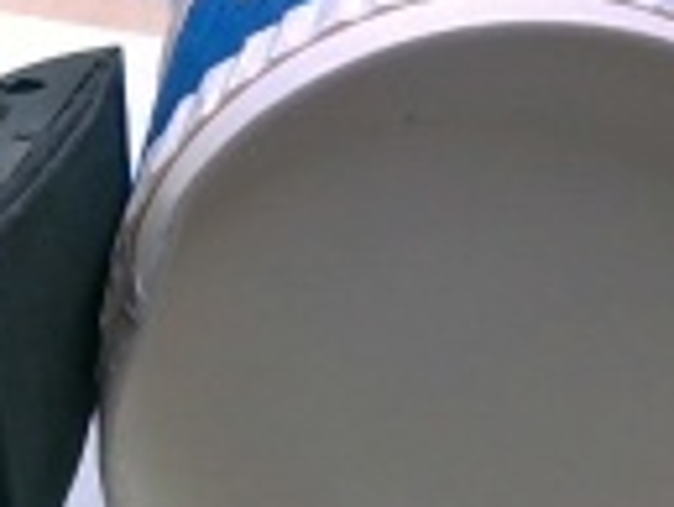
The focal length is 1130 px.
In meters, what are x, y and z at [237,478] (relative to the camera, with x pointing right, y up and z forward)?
(-0.007, -0.015, 0.082)

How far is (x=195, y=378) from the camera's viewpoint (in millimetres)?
80

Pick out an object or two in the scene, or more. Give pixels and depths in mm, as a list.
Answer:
- cup [488,18]: 68 mm

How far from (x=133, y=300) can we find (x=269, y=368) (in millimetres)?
10

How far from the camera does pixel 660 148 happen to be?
72 millimetres

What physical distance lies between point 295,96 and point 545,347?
0.081 feet

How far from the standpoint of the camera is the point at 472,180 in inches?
2.95

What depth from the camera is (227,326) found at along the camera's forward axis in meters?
0.079

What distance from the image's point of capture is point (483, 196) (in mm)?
75

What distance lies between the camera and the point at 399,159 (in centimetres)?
7.4

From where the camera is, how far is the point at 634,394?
0.080m

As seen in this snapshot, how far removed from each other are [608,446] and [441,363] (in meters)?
0.014

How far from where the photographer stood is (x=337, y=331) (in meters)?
0.079

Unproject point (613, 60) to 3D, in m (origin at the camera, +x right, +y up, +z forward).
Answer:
(0.017, 0.012, 0.069)
